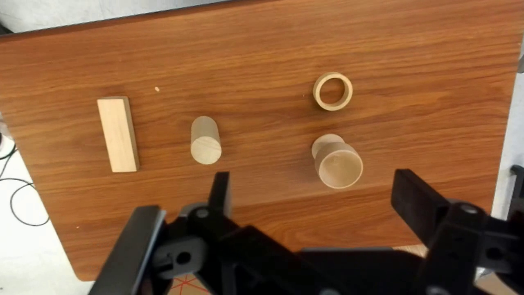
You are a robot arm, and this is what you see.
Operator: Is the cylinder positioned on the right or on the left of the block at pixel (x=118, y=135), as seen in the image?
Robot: right
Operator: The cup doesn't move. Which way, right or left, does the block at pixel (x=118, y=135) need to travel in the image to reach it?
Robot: right
